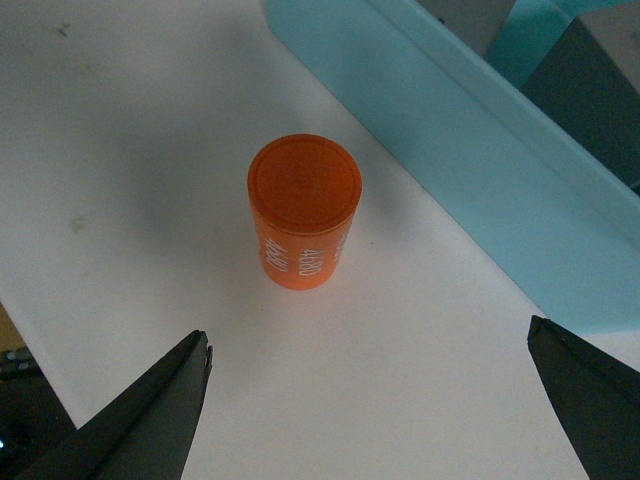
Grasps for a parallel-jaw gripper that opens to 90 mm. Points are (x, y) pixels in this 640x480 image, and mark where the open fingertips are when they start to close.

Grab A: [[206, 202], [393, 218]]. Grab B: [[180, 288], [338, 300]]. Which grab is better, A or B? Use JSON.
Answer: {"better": "A", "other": "slips"}

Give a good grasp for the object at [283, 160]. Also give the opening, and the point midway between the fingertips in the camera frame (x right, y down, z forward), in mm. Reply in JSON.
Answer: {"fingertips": [[228, 204], [371, 225]], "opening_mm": 68, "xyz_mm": [-9, -14, 188]}

